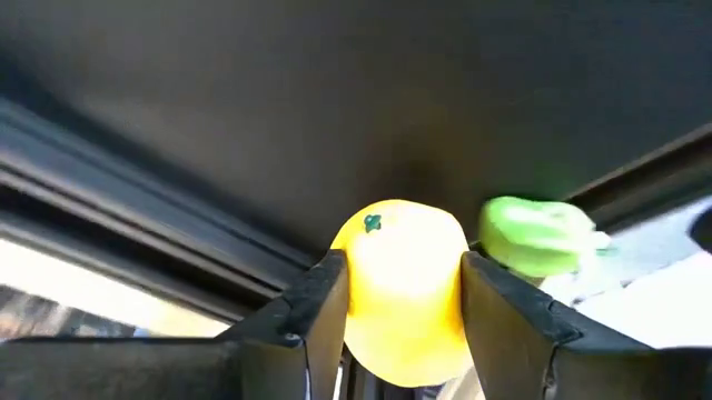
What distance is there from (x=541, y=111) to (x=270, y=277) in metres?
0.129

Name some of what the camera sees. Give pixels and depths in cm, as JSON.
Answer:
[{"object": "lemon", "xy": [403, 291], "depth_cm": 9.4}]

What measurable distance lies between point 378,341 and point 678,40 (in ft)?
0.373

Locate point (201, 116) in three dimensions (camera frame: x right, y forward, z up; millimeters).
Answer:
(-56, 128, 31)

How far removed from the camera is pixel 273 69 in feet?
0.368

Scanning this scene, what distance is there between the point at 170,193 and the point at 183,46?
66 mm

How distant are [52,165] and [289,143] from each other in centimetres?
8.6

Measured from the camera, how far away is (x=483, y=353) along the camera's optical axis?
0.274 feet

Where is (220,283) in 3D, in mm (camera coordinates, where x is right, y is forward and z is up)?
(-70, 180, -40)

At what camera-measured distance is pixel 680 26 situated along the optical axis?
0.093 m

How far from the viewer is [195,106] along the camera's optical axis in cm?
12.5

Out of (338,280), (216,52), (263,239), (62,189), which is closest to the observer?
(338,280)

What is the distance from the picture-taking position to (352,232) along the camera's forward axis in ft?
0.348

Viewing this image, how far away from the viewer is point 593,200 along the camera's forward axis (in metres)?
0.140

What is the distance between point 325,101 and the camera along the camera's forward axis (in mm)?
119

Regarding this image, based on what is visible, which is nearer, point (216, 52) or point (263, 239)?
point (216, 52)

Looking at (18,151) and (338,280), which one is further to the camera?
(18,151)

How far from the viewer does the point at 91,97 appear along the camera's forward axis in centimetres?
12.6
